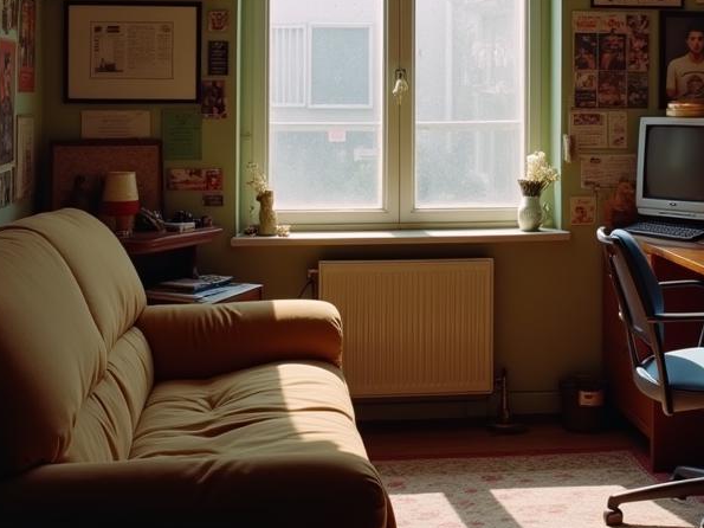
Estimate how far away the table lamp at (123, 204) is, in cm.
379.1
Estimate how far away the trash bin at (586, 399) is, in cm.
412.9
